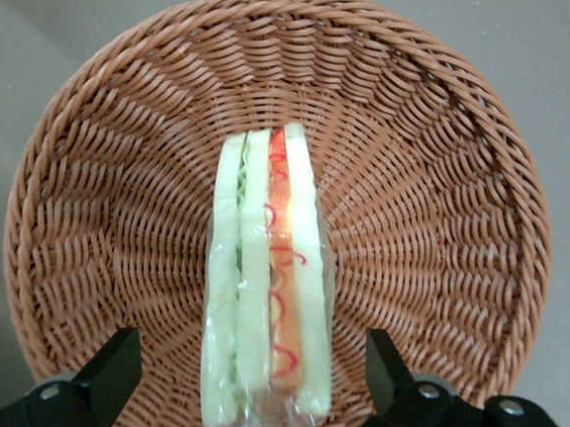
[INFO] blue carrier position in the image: Not in the image.
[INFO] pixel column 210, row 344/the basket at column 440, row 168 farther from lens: The basket at column 440, row 168.
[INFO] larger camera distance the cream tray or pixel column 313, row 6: Not in frame.
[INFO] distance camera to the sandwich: 16cm.
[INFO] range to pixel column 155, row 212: 24cm.
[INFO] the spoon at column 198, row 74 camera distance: Can't see any spoon.
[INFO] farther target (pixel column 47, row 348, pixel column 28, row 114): Pixel column 28, row 114.
